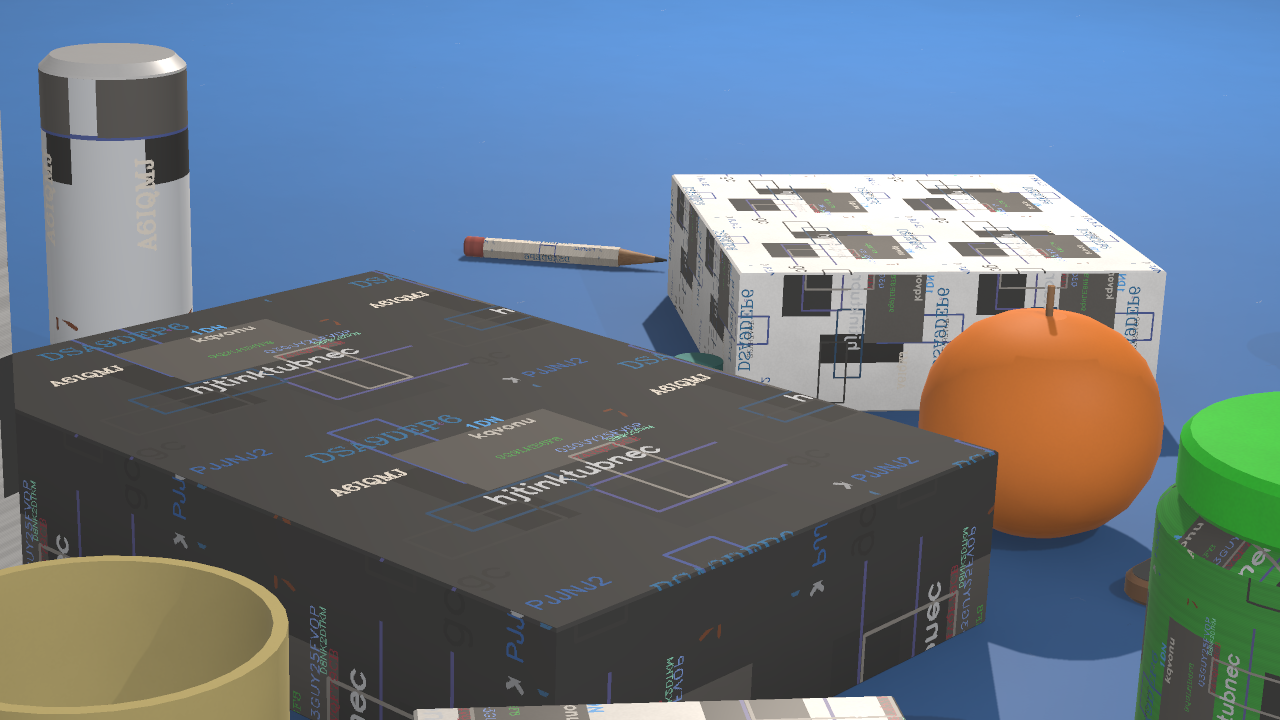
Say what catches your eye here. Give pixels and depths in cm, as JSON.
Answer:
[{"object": "can", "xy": [115, 187], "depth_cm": 84.5}, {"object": "box", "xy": [886, 274], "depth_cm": 89.6}]

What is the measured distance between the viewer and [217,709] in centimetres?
44.7

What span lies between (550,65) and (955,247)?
728 mm

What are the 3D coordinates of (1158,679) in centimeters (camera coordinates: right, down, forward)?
(11.6, 7.2, 52.6)

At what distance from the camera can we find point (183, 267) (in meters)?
0.87

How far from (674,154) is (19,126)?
1.261 ft

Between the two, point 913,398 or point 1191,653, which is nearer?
point 1191,653

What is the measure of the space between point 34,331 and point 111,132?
0.17 metres

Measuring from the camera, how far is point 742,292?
0.89 m

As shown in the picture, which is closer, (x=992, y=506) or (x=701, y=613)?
(x=701, y=613)

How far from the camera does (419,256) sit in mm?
1117

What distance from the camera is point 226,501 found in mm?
645

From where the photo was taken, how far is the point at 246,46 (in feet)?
5.43

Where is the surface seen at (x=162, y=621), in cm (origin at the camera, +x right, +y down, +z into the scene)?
(-10.3, 5.7, 50.7)

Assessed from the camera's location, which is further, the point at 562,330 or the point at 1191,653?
the point at 562,330

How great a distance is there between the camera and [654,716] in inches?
19.96

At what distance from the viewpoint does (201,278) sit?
3.502 ft

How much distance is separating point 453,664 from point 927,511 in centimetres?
16.0
